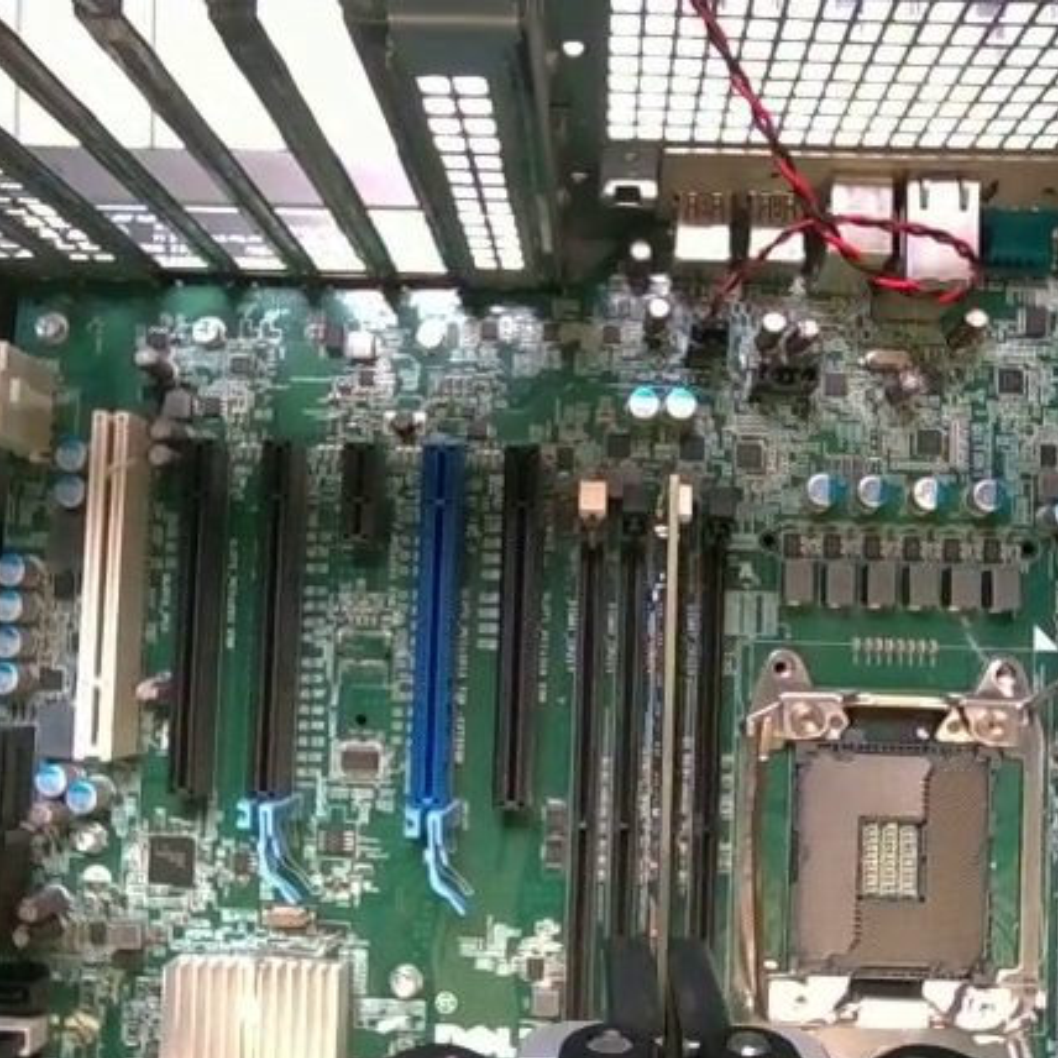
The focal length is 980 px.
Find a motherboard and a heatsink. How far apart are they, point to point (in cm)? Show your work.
Motherboard: pixel (453, 641), depth: about 24.8 cm
Heatsink: pixel (250, 1024), depth: about 24.0 cm
Offset in the image plane: about 10.7 cm
Depth offset = 24.8 - 24.0 = 0.8 cm
Straight-line distance = sqrt(offset in the image plane^2 + depth offset^2) = sqrt(10.7^2 + 0.8^2) = 10.7 cm
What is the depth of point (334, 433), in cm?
25.3
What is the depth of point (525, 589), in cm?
24.7
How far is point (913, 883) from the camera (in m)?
0.24
